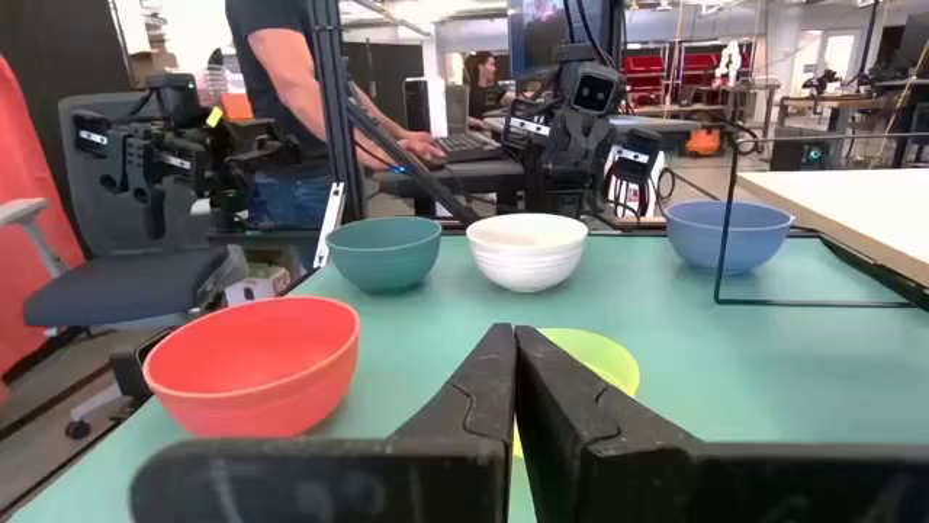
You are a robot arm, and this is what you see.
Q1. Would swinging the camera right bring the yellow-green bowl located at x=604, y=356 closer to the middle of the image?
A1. Yes.

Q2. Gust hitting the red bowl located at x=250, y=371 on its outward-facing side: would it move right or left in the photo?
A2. Right.

